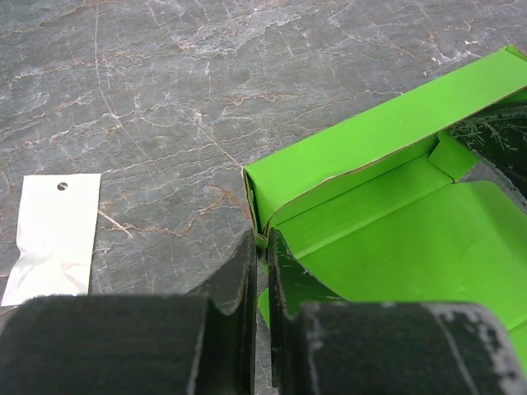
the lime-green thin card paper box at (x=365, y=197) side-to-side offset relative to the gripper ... right by 2.4 in
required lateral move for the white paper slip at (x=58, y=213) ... left
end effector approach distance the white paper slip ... 1.5 in
